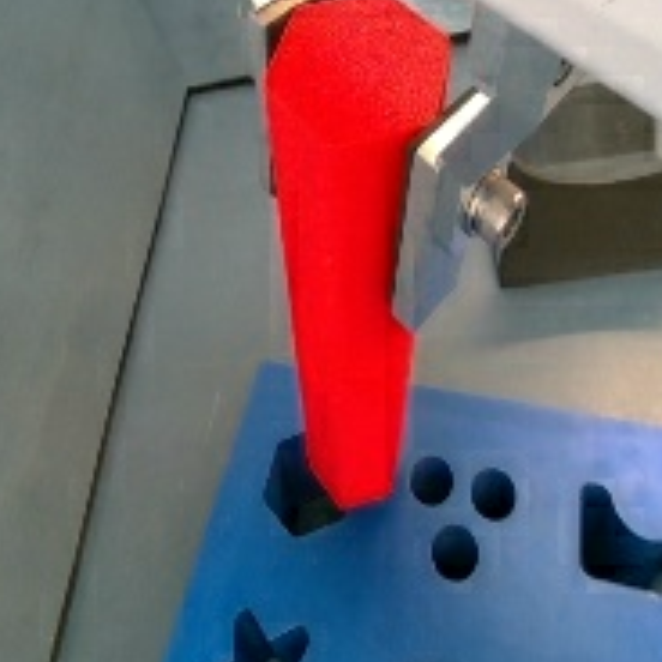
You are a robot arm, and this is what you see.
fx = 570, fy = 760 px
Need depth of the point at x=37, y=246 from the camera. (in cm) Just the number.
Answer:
35.9
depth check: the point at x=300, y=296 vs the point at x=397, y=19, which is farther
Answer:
point at x=300, y=296
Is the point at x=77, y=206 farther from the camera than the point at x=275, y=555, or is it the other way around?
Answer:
point at x=77, y=206
